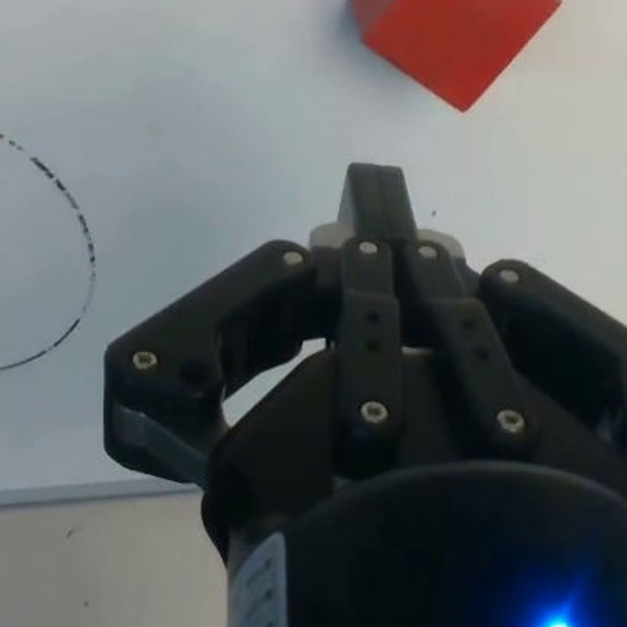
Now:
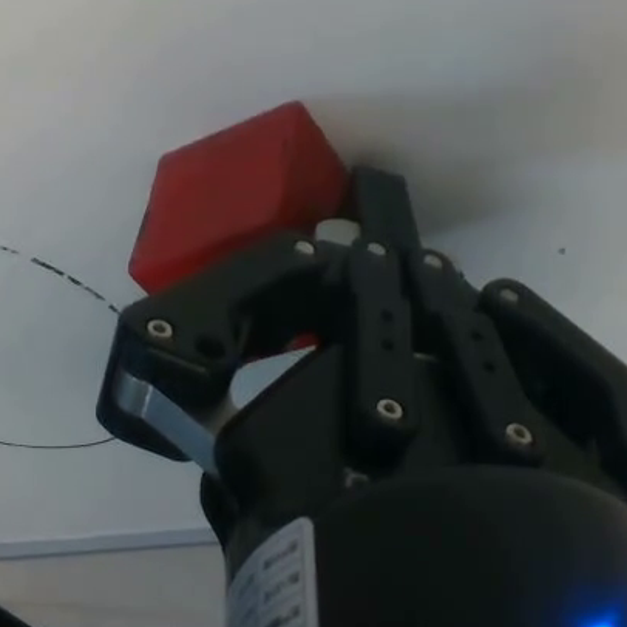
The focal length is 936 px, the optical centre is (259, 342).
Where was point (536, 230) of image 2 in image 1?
[419, 193]
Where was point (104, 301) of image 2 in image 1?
[74, 211]
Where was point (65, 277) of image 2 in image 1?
[51, 181]
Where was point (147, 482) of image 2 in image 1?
[22, 422]
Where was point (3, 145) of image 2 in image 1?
[58, 48]
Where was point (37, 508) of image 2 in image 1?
out of view
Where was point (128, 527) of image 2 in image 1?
out of view
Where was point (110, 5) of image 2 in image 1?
out of view
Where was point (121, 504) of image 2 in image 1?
out of view
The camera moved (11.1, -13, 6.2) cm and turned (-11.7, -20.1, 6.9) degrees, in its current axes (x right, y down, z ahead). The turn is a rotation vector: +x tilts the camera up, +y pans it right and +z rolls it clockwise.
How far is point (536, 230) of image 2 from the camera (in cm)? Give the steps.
Match in image 1: (419, 193)
Lens distortion: small
With the camera's turn undone = (419, 193) rotated by (11.7, 20.1, -6.9) degrees = (781, -95)
Shift in y = -95 - 230 = -325 px
Pixels from centre = -95 - 342 = -437 px
Depth = (focal length * move down - pixels from centre * move ahead) / shift = (936 * (-13) - (-437) * 6.2) / (-325) = (-12168 - (-2709.4)) / (-325) = -9458.6 / (-325) = 29.1 cm
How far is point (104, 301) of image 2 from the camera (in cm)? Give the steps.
Match in image 1: (74, 211)
Lens distortion: small
With the camera's turn undone = (74, 211) rotated by (11.7, 20.1, -6.9) degrees = (378, 13)
Shift in y = 13 - 301 = -288 px
Pixels from centre = 13 - 342 = -329 px
Depth = (focal length * move down - pixels from centre * move ahead) / shift = (936 * (-13) - (-329) * 6.2) / (-288) = (-12168 - (-2039.8)) / (-288) = -10128.2 / (-288) = 35.2 cm
